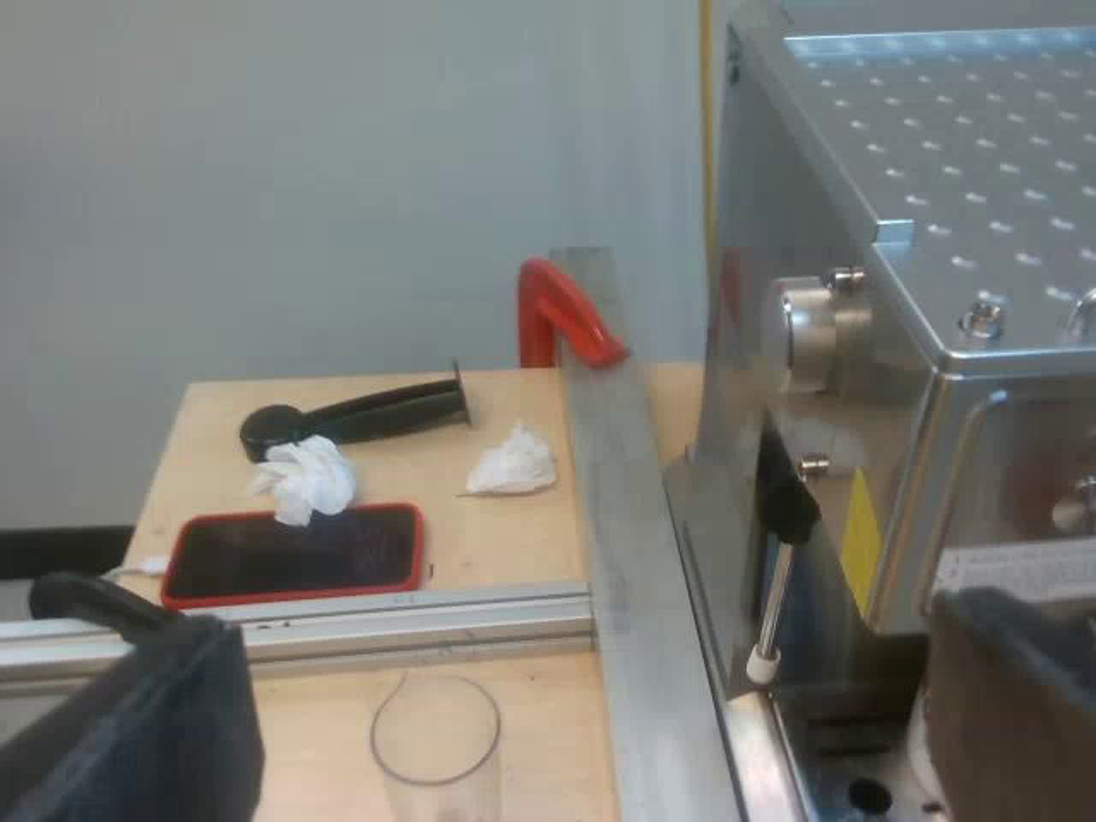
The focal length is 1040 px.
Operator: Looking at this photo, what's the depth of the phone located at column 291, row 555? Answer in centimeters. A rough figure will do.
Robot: around 63 cm
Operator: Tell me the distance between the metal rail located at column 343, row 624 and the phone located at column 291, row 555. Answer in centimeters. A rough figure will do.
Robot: around 8 cm
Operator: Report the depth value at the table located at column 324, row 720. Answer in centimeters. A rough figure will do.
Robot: around 55 cm
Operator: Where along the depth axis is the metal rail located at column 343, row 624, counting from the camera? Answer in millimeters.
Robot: around 568 mm
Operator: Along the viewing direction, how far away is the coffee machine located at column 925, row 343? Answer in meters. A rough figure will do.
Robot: around 0.25 m
